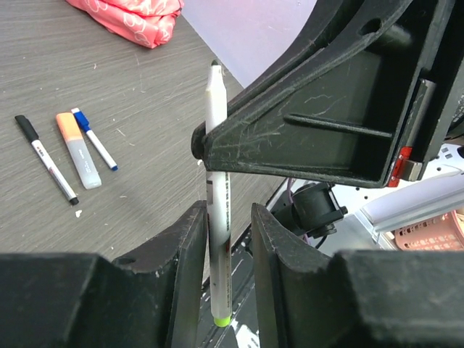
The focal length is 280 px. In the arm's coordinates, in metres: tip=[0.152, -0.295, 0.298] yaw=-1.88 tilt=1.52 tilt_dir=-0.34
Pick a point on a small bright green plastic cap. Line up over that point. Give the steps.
Small bright green plastic cap: pixel (221, 322)
Where the gripper would land: (227, 207)
Offset right in the picture: about 0.013 m, ignoring height (the point only appears left of the landing spot because of the viewpoint)
Offset up in the picture: about -0.050 m
Picture right, in the arm's axes = (cos(yaw), sin(yaw)) = (cos(-1.88), sin(-1.88)) = (-0.304, -0.953)
Picture up, in the arm's axes = (-sin(yaw), cos(yaw)) = (0.953, -0.304)
Move = offset right * picture right + offset up * picture up = 0.013 * (-0.304, -0.953) + (-0.050) * (0.953, -0.304) = (-0.052, 0.003) m
Target = tip + move = (0.152, -0.295) + (-0.052, 0.003) = (0.100, -0.292) m
Length of the move = sqrt((-0.052)^2 + 0.003^2) = 0.052 m
Lined up before the move (within 0.02 m)? 0.052 >= 0.02, so no
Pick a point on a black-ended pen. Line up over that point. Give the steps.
Black-ended pen: pixel (25, 123)
Where the gripper would land: (227, 207)
Offset right in the picture: about -0.152 m
Offset up in the picture: about 0.198 m
Picture right, in the arm's axes = (cos(yaw), sin(yaw)) = (cos(-1.88), sin(-1.88)) = (-0.304, -0.953)
Picture up, in the arm's axes = (-sin(yaw), cos(yaw)) = (0.953, -0.304)
Move = offset right * picture right + offset up * picture up = -0.152 * (-0.304, -0.953) + 0.198 * (0.953, -0.304) = (0.235, 0.085) m
Target = tip + move = (0.152, -0.295) + (0.235, 0.085) = (0.387, -0.210) m
Length of the move = sqrt(0.235^2 + 0.085^2) = 0.250 m
Lined up before the move (within 0.02 m)? 0.250 >= 0.02, so no
